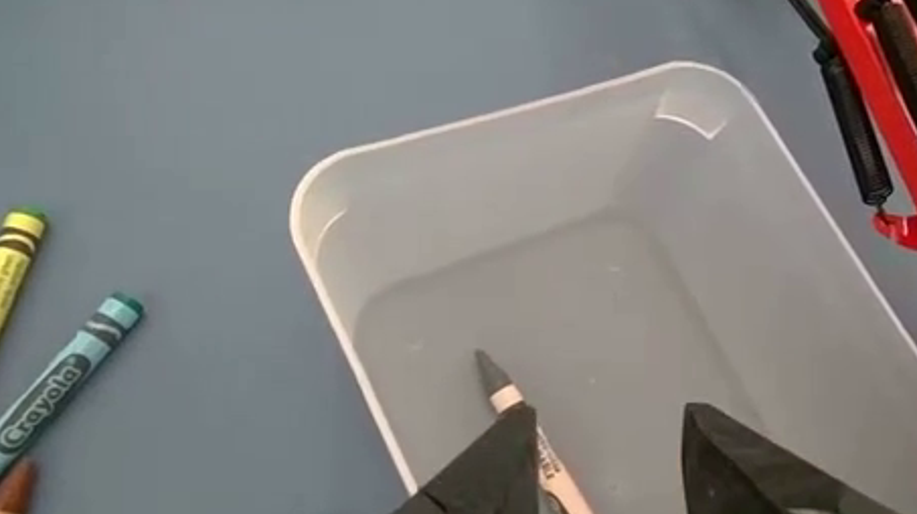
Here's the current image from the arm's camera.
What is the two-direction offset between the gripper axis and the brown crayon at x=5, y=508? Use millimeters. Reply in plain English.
To line the gripper up with the brown crayon at x=5, y=508 in its own frame, it should move 143 millimeters left and 41 millimeters down.
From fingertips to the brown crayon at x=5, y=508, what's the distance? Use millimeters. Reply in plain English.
The separation between the fingertips and the brown crayon at x=5, y=508 measures 154 millimeters.
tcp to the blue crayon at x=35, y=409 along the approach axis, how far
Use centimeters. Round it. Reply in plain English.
The along-axis distance from the fingertips to the blue crayon at x=35, y=409 works out to 6 centimeters.
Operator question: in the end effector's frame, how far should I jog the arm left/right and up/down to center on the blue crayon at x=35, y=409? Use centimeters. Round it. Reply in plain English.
The sideways and vertical offset from the gripper's axis to the blue crayon at x=35, y=409 is 14 centimeters left and 2 centimeters down.
